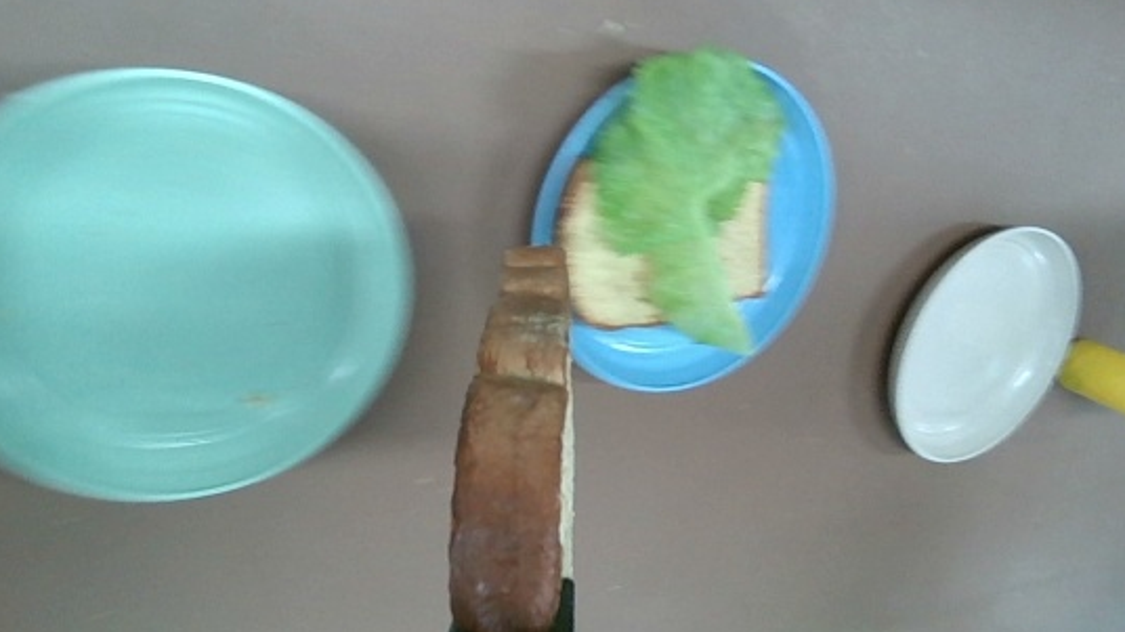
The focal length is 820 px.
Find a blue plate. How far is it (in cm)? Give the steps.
Pixel: (152, 267)
Opposite edges: (150, 70), (150, 498)
Size in the image = 498 - 70 = 428 px
Actual size ~ 19.8 cm
Depth = focal length * actual size / size in the image = 820 * 19.8 / 428 = 37.9 cm
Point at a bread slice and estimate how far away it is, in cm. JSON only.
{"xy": [609, 286], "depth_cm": 46.8}
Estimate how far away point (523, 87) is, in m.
0.42
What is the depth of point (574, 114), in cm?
43.7
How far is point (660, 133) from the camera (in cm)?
42.5
